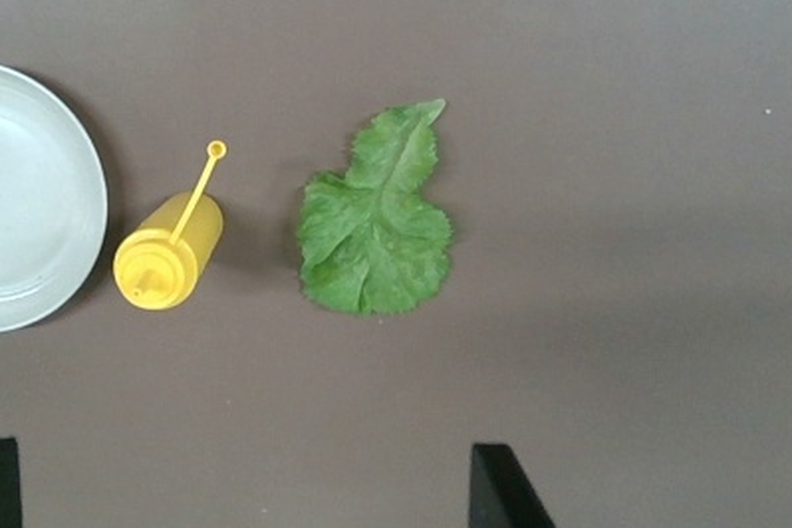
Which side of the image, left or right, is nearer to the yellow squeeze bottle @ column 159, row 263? left
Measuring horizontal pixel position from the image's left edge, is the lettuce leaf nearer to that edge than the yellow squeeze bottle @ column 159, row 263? no
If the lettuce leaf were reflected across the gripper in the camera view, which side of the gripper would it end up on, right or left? left
